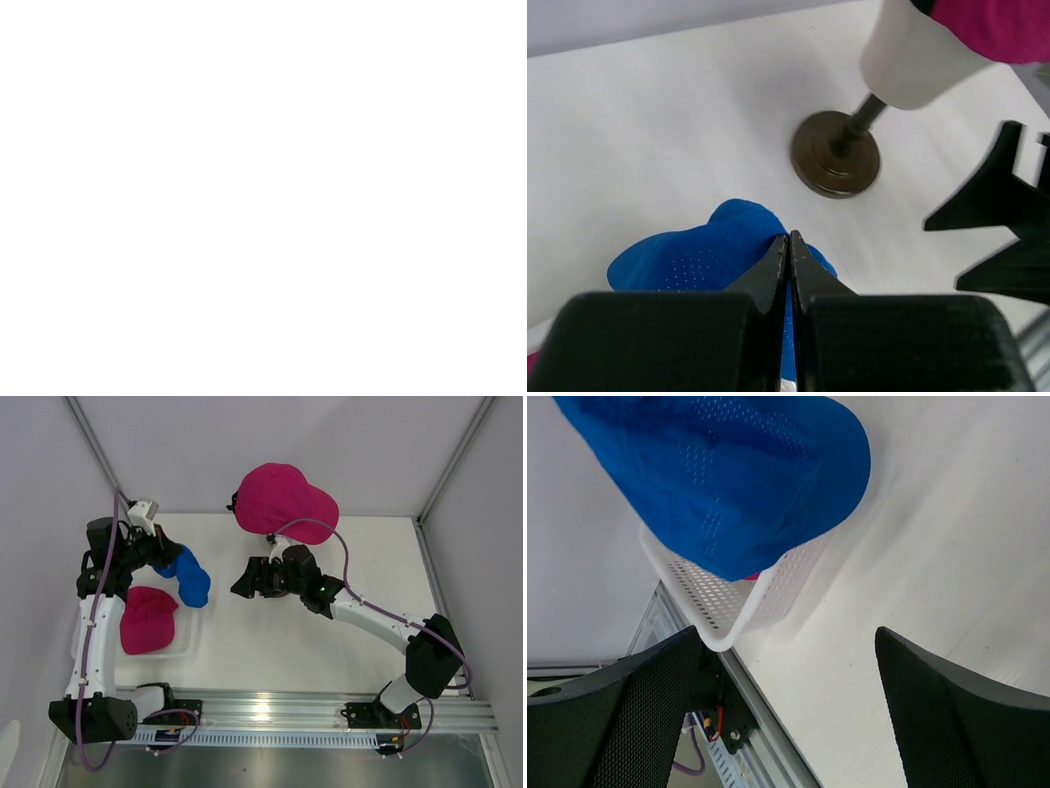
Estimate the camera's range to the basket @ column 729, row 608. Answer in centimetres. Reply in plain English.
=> Somewhere near 44.9 cm.
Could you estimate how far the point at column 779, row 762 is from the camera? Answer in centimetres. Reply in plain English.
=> 41.6 cm, roughly.
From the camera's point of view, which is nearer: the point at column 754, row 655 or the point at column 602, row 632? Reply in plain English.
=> Looks like the point at column 754, row 655.
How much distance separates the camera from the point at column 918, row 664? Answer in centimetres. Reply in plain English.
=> Around 10.0 cm.
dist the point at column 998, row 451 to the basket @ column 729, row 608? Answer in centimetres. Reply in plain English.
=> Best guess: 35.1 cm.
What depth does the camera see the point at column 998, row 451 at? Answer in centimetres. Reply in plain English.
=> The camera is 29.5 cm from the point at column 998, row 451.
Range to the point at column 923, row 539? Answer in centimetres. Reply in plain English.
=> Maybe 33.0 cm.
